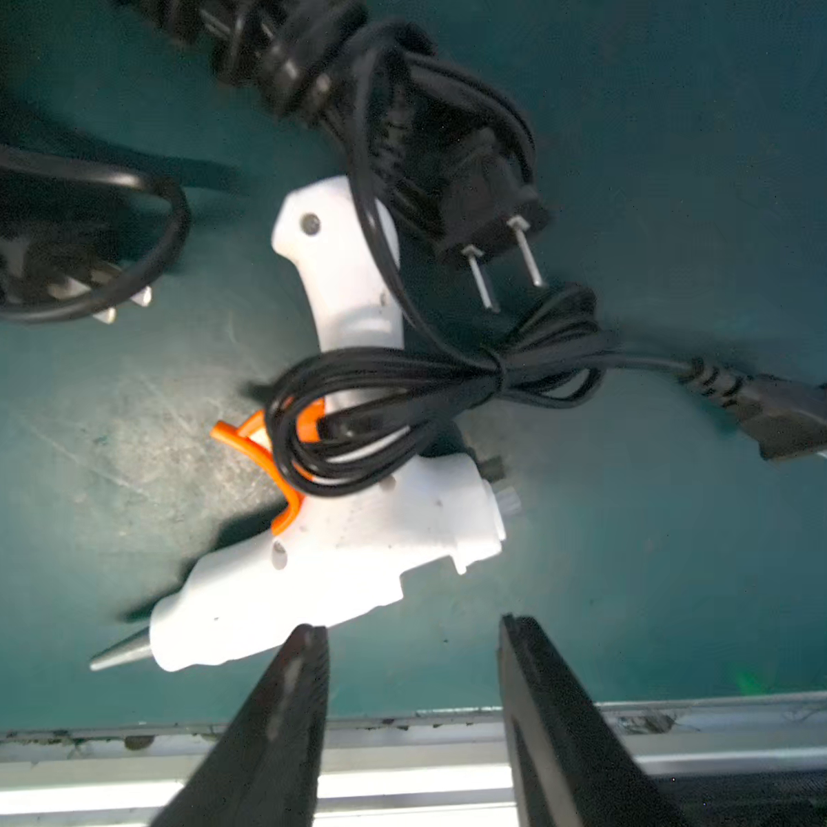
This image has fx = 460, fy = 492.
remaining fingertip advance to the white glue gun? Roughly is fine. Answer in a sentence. The forward distance from the fingertips along the gripper's pointing direction to the white glue gun is 3 centimeters.
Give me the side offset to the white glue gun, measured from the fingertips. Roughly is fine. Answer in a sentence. The side offset from the fingertips to the white glue gun works out to 3 centimeters left.
